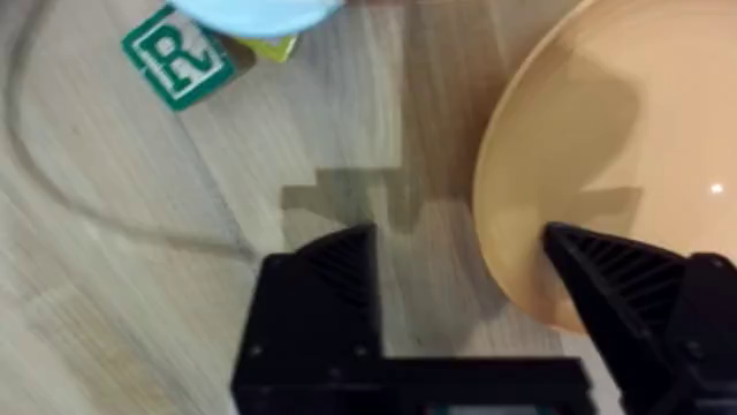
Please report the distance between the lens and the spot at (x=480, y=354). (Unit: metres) 0.243
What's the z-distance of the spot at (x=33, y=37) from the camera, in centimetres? 17.8
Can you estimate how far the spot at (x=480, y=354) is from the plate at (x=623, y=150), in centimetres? 13.2
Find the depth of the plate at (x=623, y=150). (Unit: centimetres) 19.8
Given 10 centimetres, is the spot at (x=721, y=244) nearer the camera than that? no
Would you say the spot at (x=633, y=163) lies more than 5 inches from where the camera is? yes
